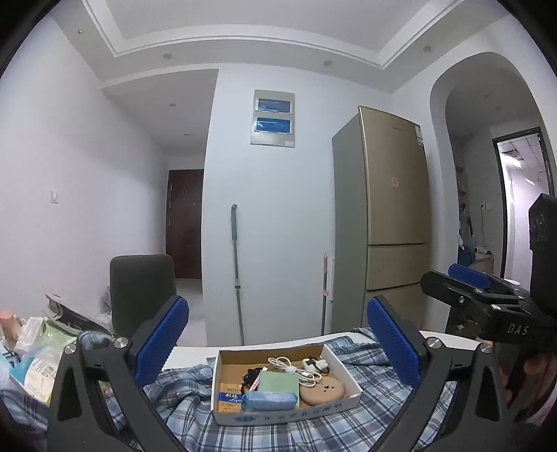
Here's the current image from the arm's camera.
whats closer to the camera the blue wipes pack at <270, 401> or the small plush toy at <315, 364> The blue wipes pack.
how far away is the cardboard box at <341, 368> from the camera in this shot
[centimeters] Roughly 34.9 cm.
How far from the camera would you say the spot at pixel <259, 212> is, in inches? Roughly 57.9 in.
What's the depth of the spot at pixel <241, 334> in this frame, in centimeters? Roughly 144.8 cm.
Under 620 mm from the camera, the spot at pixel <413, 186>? Nope.
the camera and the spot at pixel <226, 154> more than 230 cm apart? Nope.
